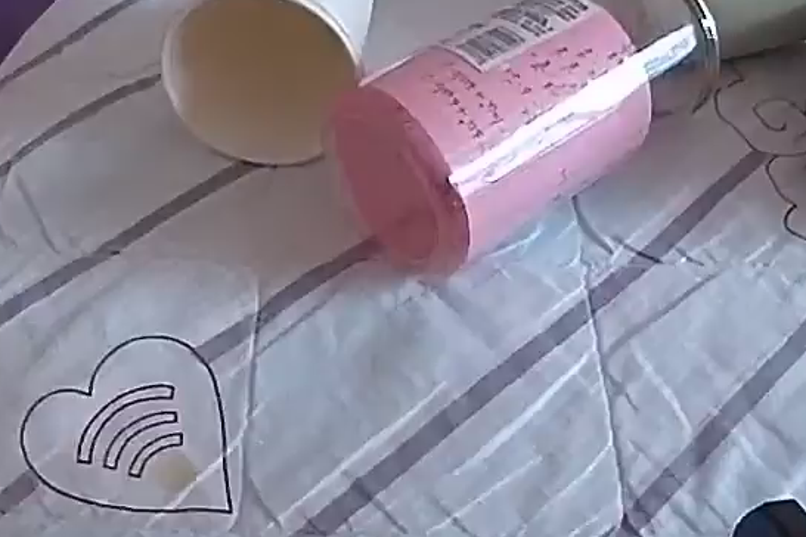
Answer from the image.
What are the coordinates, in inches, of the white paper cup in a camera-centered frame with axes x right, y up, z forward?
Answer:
(-1.2, 2.6, 12.5)
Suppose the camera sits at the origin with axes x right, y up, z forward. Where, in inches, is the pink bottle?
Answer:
(1.8, 1.5, 10.3)
